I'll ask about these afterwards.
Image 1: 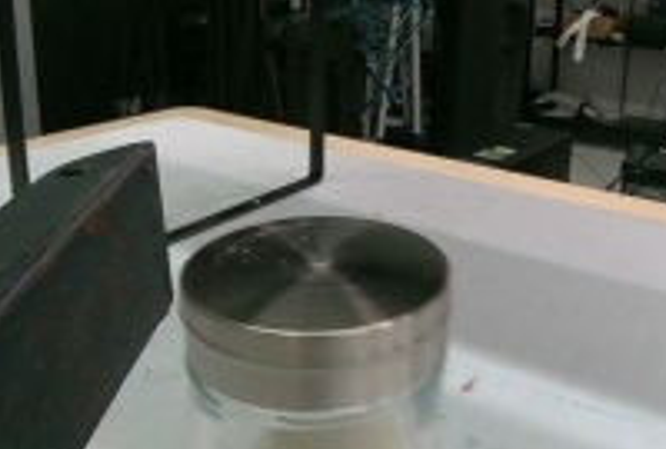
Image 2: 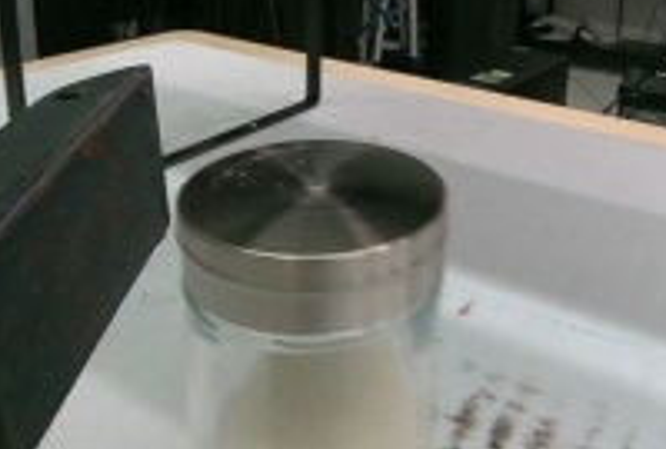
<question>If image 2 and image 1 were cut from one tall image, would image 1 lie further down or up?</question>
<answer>Up</answer>
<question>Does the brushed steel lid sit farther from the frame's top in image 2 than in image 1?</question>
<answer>No</answer>
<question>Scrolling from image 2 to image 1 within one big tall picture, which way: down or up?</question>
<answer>Up</answer>
